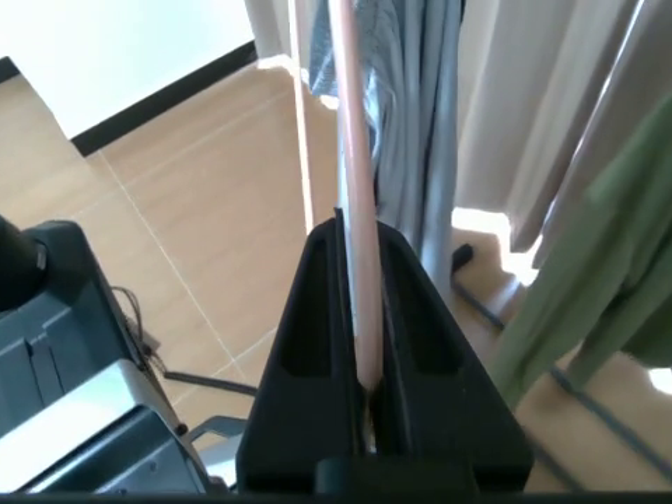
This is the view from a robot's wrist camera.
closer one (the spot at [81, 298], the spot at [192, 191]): the spot at [81, 298]
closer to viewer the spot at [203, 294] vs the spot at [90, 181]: the spot at [203, 294]
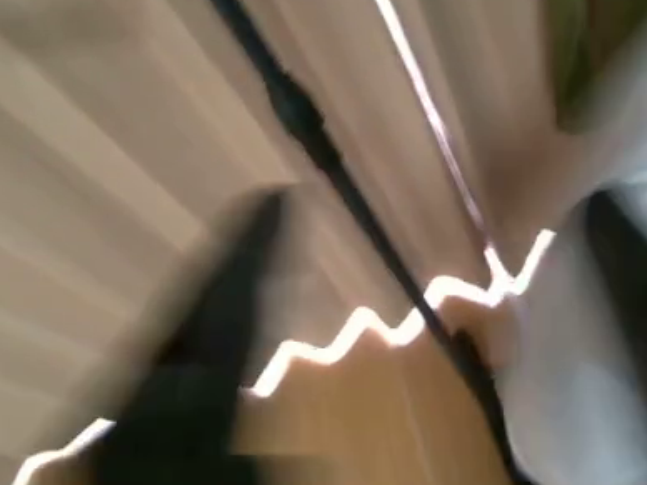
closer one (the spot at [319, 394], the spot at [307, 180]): the spot at [307, 180]
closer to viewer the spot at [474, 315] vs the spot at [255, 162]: the spot at [255, 162]
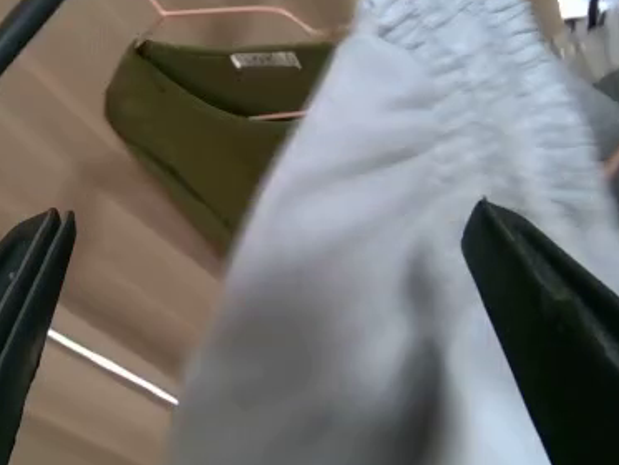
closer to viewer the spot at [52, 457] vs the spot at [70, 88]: the spot at [70, 88]
